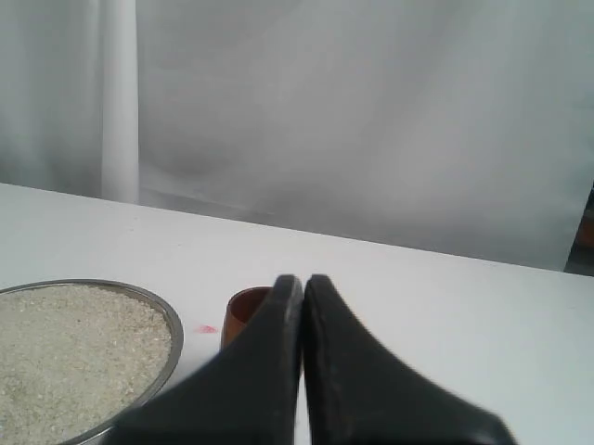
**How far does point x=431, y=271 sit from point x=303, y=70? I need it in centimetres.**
around 39.9 centimeters

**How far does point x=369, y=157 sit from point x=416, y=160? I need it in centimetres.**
around 8.0 centimeters

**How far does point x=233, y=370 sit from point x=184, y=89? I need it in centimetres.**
around 85.3 centimeters

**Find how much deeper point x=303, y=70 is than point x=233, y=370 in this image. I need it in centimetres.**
around 72.4 centimeters

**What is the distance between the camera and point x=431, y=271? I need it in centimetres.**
around 65.6 centimeters

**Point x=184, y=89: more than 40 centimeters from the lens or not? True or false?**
true

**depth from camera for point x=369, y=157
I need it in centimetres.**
around 81.1 centimeters

